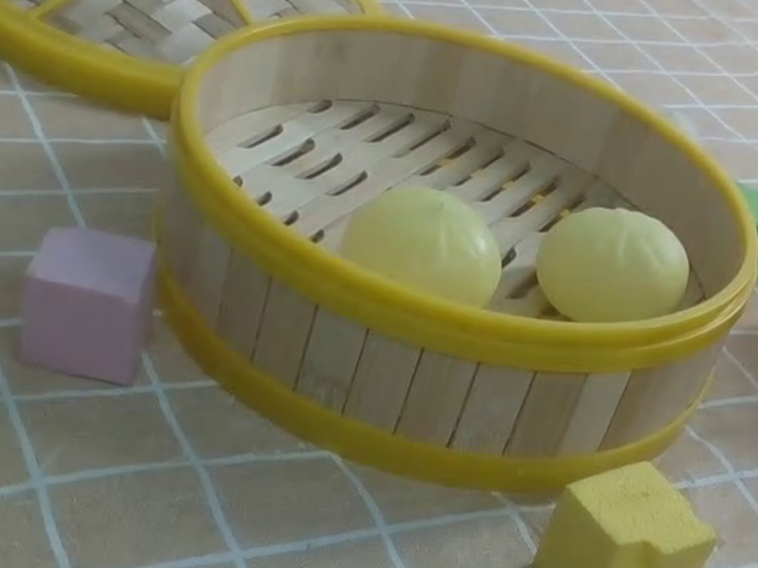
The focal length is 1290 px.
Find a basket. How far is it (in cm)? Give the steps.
Position in the image: (501, 399)
Edge pixels: (176, 169), (720, 345)
Size in the image = sqrt((720 - 176)**2 + (345 - 169)**2) = 572 px
Actual size ~ 19.2 cm
Distance from the camera = focal length * actual size / size in the image = 1290 * 19.2 / 572 = 43.3 cm
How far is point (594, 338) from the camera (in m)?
0.400
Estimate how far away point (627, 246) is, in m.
0.463
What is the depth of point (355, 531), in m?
0.401
